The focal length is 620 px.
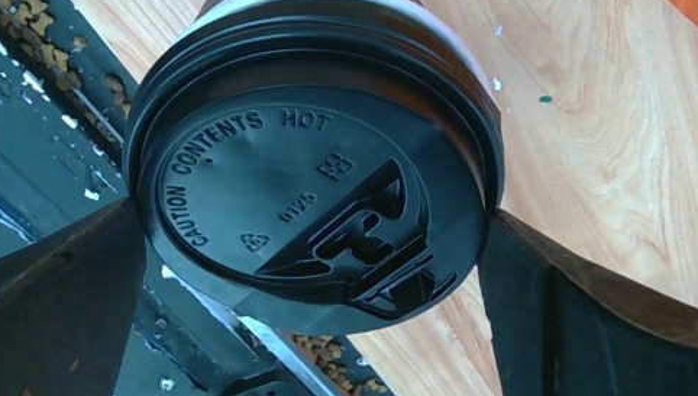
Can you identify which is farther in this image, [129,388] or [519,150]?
[129,388]

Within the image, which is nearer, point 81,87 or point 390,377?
point 81,87

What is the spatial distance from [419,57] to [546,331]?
2.18 inches

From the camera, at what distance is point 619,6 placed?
254 millimetres

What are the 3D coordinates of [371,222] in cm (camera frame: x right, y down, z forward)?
(0.5, 0.5, 13.7)

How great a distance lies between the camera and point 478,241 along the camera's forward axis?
13.9 cm

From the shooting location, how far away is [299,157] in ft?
0.41

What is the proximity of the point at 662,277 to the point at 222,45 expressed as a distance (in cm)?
33.5

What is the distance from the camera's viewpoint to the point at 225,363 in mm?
397

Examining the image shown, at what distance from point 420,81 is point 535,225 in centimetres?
23.1

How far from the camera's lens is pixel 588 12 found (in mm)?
255

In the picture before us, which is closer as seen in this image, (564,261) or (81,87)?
(564,261)

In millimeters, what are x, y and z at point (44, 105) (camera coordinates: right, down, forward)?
(-133, -41, 265)

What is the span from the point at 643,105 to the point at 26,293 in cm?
27.5

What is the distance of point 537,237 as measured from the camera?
4.63 inches

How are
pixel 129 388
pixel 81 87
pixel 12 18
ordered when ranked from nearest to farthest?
pixel 12 18 < pixel 81 87 < pixel 129 388

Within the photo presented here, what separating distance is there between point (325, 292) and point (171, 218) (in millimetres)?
40

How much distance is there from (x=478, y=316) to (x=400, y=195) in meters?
0.27

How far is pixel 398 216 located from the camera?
0.445 feet

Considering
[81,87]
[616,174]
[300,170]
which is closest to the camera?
[300,170]

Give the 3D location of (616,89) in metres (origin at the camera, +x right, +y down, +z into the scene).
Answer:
(0.121, -0.050, 0.281)

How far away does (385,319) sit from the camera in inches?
6.10

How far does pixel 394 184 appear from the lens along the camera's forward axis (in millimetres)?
130
